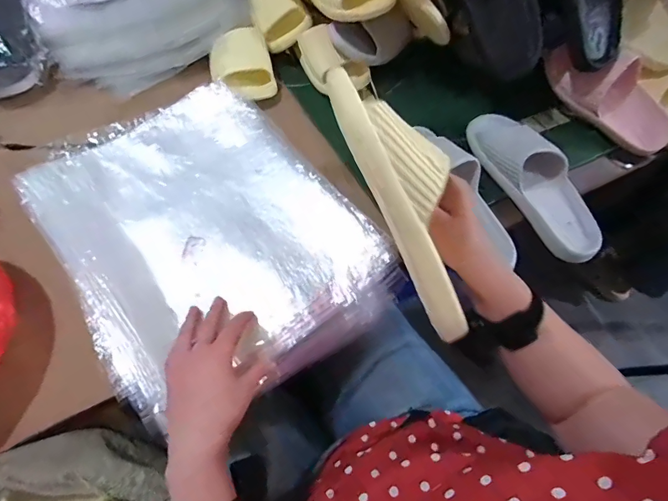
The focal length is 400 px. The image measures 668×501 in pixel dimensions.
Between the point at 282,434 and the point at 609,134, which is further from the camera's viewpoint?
the point at 609,134

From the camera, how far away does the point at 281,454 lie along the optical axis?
0.526 m

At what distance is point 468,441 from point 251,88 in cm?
62.8

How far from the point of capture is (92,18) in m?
0.696

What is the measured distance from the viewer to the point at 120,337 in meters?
0.444

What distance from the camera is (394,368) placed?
57.6cm

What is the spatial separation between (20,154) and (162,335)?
410 millimetres

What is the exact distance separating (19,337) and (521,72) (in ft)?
2.716

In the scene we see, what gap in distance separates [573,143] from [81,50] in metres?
0.916

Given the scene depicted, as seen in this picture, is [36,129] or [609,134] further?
[609,134]

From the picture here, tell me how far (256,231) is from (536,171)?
1.420 feet

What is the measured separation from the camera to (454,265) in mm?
396

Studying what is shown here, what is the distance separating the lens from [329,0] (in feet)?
2.161

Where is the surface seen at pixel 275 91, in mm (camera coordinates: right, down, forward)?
(-104, -282, 714)

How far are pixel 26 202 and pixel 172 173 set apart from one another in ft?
0.587

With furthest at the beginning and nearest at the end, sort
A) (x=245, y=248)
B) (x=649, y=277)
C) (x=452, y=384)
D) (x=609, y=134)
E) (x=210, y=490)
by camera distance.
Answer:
(x=649, y=277) → (x=609, y=134) → (x=452, y=384) → (x=245, y=248) → (x=210, y=490)

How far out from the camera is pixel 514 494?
27.9 centimetres

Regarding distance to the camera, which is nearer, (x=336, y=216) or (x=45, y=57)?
(x=336, y=216)

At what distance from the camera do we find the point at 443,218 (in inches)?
14.94

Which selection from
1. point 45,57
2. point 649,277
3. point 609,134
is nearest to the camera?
point 45,57

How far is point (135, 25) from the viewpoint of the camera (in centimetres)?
71.0

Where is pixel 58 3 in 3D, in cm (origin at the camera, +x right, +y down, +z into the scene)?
(-47.0, -42.2, 67.7)

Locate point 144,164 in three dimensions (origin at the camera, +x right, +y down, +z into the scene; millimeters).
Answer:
(-267, -121, 563)
